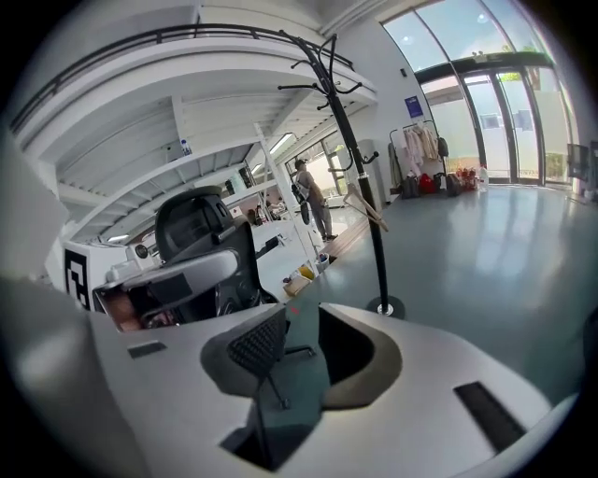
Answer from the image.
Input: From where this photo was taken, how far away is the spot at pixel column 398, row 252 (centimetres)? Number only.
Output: 142.1
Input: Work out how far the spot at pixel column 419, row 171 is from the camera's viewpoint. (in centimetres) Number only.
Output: 235.9
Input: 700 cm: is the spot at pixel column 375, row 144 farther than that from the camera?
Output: No
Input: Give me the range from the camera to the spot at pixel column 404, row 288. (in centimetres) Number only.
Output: 100.1
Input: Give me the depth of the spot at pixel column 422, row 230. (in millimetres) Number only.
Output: 1539
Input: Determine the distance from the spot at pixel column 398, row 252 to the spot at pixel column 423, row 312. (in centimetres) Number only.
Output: 80.9
